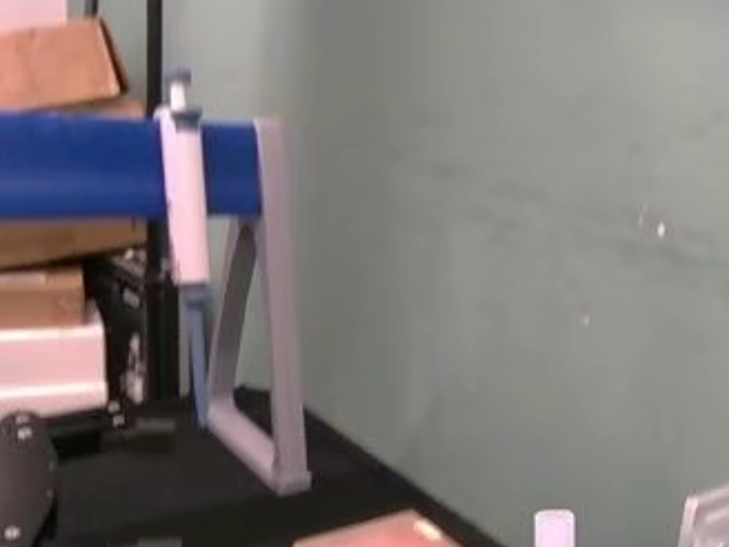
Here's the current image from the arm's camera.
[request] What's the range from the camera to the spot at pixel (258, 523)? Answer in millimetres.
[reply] 629 mm
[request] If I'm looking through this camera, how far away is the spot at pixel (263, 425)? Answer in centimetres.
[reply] 80.7 cm
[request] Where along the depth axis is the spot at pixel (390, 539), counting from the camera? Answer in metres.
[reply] 0.510 m
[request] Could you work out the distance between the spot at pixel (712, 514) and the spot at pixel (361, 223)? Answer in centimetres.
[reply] 100.8 cm
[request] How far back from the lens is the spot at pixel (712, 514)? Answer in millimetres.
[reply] 278 mm
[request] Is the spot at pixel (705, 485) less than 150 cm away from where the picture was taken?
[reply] yes
